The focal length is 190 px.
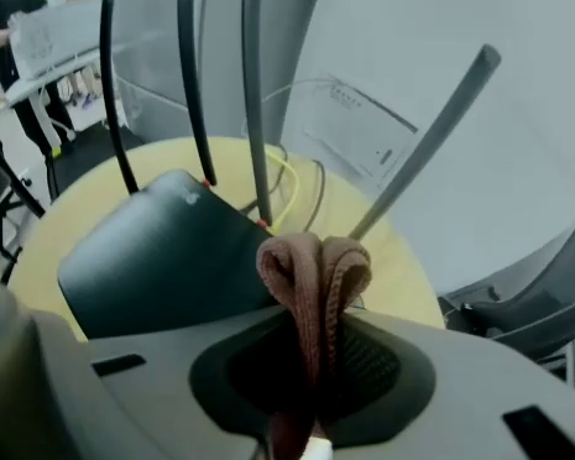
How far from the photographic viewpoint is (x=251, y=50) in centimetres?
8.7

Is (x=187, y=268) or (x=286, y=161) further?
(x=286, y=161)

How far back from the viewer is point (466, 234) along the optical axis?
0.387 meters

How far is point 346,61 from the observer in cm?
34.5

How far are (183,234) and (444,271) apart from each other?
73.0 centimetres

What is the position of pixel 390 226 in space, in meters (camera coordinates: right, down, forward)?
(0.164, -0.003, 0.269)

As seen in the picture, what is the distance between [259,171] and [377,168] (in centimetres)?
42.1

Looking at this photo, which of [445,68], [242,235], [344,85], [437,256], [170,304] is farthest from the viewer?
[437,256]

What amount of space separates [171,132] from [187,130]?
0.084 metres

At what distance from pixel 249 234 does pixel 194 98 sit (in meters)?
0.131

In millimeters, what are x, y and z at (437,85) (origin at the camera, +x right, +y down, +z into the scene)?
(311, -308, 249)

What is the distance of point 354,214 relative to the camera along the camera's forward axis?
0.271 m

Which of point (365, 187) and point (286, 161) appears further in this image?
point (365, 187)

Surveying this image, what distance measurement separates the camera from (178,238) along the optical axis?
0.155 metres

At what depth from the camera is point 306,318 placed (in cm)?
9.1

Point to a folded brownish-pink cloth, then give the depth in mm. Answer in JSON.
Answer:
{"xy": [313, 286], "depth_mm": 90}

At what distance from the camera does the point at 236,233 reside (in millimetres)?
168

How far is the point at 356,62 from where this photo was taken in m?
0.333
